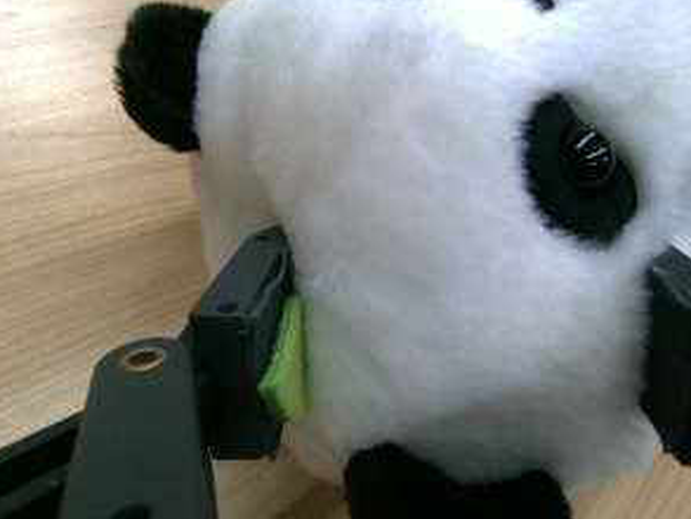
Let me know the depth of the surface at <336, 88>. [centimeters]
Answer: I'd say 9.3 cm.
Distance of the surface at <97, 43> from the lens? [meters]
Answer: The surface at <97, 43> sits about 0.194 m away.
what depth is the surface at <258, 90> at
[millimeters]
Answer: The depth is 106 mm.
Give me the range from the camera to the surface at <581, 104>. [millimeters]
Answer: It's roughly 84 mm from the lens.
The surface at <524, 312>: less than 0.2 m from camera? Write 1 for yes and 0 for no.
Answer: 1
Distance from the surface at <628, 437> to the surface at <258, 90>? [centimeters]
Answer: I'd say 9.6 cm.
